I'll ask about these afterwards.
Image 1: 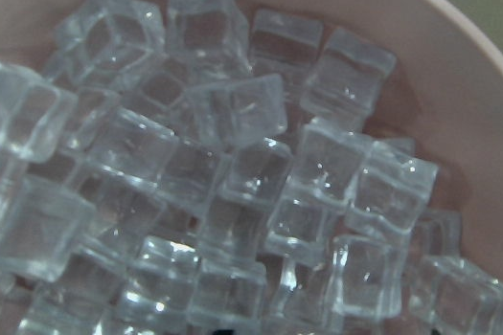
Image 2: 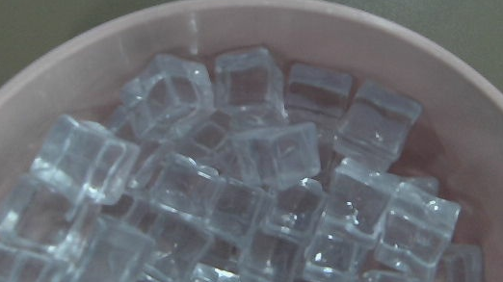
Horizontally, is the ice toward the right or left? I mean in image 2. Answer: left
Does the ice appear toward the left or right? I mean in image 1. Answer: right
